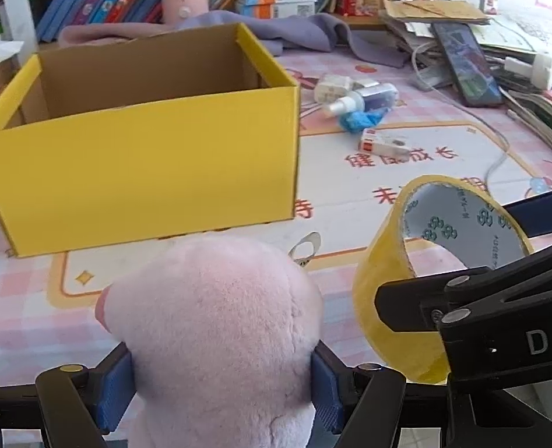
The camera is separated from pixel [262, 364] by 117 mm.
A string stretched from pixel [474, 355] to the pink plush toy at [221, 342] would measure 68 mm.
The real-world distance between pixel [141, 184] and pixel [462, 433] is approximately 279 mm.
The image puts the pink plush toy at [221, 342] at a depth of 118 mm.
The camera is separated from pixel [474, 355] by 85 mm.
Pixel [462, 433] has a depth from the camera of 68 mm.
